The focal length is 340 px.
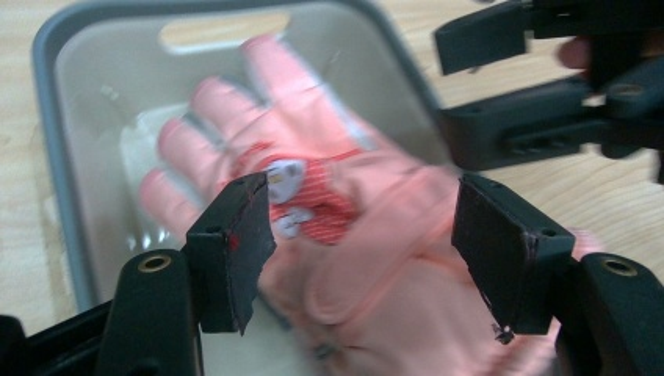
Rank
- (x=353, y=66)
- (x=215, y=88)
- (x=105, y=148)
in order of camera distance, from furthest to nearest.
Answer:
(x=353, y=66), (x=105, y=148), (x=215, y=88)

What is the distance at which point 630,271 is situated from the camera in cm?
6.2

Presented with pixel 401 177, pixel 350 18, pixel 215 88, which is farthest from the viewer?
pixel 350 18

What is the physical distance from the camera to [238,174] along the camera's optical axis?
141 millimetres

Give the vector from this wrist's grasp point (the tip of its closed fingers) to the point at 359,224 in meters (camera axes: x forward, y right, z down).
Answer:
(0.022, 0.001, 0.007)

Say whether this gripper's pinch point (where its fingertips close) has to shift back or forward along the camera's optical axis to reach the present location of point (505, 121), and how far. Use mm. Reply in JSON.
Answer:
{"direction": "back", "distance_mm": 21}

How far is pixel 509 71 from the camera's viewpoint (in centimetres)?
37.6

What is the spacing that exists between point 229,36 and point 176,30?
34 millimetres

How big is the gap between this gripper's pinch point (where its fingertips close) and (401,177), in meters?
0.03

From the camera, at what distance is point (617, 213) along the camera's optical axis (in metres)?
0.33

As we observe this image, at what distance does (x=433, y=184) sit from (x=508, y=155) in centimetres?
2.7

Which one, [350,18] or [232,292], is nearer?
[232,292]

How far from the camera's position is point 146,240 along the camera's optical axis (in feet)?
0.69

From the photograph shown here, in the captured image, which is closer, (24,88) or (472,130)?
(472,130)

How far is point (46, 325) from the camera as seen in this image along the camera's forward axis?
0.648ft

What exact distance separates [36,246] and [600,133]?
0.964ft

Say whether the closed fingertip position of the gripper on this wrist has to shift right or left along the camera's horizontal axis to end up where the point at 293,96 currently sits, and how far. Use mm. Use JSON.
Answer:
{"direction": "left", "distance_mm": 27}

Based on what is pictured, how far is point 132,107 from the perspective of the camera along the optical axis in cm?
23.4

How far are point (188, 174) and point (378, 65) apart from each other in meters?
0.15

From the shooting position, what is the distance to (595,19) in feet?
0.45

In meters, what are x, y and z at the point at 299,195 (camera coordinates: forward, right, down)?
(0.134, -0.013, 0.003)

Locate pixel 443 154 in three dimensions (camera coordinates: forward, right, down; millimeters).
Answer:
(204, 67, -20)

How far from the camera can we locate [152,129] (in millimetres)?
244

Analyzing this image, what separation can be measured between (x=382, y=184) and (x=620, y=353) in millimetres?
93

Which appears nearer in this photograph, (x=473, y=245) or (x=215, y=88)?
(x=473, y=245)

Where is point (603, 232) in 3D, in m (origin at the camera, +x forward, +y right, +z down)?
(0.311, 0.251, 0.041)

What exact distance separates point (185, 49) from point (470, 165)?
0.643 ft
